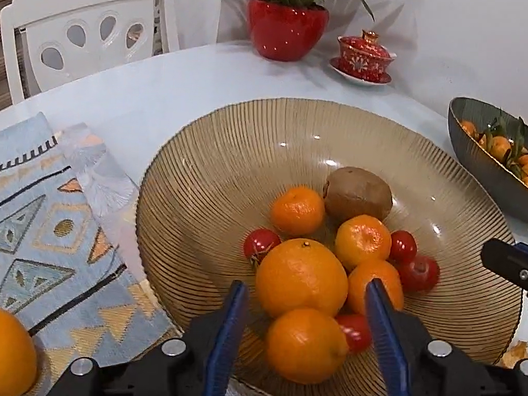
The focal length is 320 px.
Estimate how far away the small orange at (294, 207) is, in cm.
25.0
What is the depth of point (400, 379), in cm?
6.6
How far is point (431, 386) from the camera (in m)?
0.063
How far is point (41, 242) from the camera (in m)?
0.181
